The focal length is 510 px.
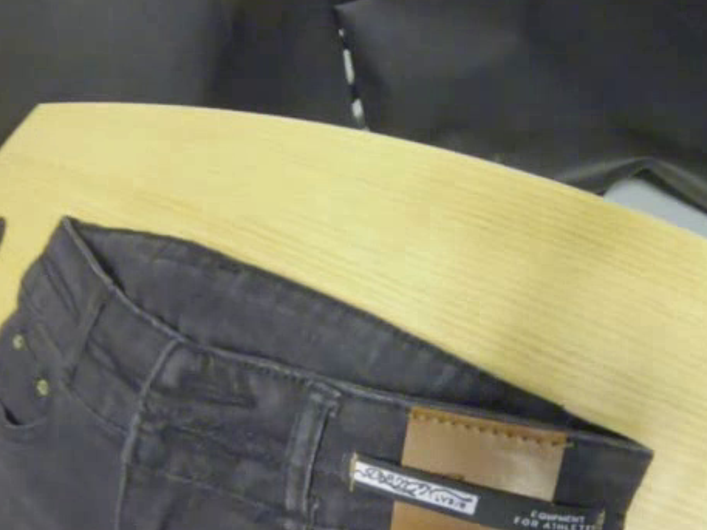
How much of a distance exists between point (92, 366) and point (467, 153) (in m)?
0.863

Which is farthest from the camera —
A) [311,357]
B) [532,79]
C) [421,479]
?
[532,79]

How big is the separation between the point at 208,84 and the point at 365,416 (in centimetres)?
57.3

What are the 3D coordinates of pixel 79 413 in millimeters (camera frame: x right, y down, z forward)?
(-136, 68, 203)

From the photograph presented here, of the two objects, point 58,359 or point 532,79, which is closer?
point 58,359

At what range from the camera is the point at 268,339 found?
18.7 cm

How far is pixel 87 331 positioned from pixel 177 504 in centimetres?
10.3

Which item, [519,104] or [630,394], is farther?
[519,104]

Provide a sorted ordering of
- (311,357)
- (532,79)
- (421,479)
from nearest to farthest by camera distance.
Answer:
1. (421,479)
2. (311,357)
3. (532,79)

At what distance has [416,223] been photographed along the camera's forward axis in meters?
0.204

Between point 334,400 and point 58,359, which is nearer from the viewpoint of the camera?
point 334,400

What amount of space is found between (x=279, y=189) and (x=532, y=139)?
0.799m

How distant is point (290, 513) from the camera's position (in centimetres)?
15.1

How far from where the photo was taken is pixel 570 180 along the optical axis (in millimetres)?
972

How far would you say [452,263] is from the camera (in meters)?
0.191

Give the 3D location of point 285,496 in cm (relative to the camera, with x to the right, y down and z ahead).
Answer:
(-2.8, 8.8, 15.4)

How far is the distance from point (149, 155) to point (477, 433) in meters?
0.249

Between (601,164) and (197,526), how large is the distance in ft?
3.291

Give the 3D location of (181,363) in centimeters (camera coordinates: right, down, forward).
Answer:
(-7.0, 4.0, 18.6)

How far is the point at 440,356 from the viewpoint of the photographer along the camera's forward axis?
17.0 centimetres

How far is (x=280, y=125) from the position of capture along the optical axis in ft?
0.833

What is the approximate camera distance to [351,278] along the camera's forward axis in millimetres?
199

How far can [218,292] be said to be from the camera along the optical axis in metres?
0.201
